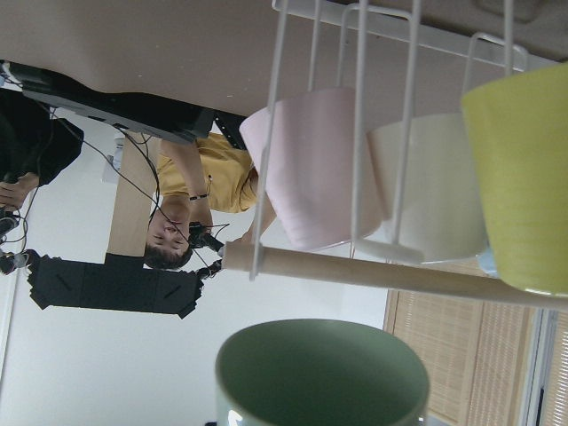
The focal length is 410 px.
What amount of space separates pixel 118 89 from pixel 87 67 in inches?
2.31

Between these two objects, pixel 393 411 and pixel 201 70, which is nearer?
pixel 393 411

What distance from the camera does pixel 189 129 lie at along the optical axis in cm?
61.9

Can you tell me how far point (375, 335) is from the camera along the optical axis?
0.173 m

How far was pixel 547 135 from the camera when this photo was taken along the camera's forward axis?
143 mm

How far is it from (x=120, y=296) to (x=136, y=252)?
125 mm

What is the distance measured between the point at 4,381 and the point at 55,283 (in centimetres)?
156.9

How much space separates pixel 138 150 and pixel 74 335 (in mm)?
1575

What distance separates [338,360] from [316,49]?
17.4 cm

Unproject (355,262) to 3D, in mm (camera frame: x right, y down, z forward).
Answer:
(35, 23, 202)

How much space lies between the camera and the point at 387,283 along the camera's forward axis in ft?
0.671

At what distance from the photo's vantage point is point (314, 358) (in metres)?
0.181

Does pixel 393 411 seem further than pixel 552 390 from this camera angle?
No

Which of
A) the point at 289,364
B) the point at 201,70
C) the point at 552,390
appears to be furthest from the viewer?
the point at 552,390

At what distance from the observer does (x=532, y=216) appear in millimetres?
151

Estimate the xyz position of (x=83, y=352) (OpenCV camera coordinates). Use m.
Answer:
(-1.091, 0.747, 2.241)

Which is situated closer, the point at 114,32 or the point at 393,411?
the point at 393,411

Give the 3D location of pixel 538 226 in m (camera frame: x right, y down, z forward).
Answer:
(0.093, 0.004, 0.151)

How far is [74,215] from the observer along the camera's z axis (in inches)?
86.50

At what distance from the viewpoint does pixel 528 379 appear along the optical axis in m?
1.091

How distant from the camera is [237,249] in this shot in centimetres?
19.1

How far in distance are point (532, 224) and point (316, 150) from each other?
107 mm

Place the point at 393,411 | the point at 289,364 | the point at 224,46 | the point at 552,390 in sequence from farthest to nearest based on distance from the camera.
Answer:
the point at 552,390 > the point at 224,46 > the point at 289,364 > the point at 393,411
